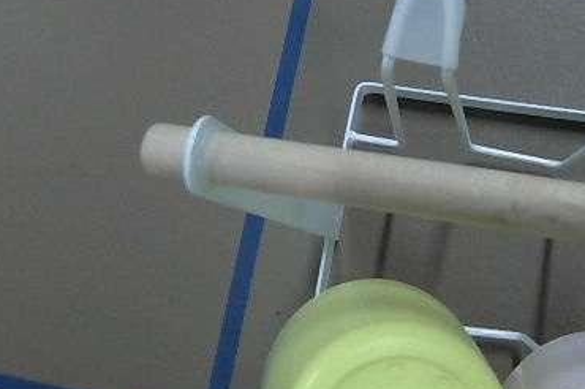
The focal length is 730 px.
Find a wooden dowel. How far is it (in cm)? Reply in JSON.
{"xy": [528, 200], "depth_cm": 16.2}
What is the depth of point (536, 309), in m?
0.319
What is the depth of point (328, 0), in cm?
37.7
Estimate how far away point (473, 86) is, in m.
0.351
